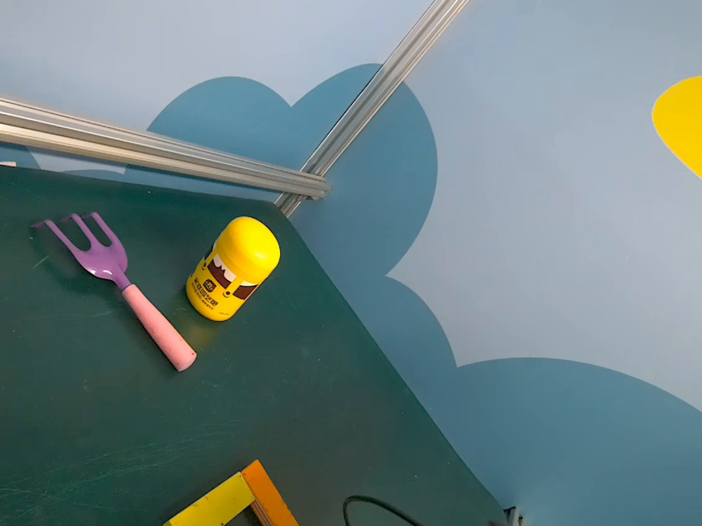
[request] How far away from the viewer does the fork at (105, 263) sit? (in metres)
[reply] 0.383
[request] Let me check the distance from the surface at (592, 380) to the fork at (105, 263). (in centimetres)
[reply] 69.4
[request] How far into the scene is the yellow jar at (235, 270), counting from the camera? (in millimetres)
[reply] 435
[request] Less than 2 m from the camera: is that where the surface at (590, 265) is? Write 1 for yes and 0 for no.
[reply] 1
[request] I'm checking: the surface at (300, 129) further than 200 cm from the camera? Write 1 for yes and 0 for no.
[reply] 0
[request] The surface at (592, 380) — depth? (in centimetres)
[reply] 69.1
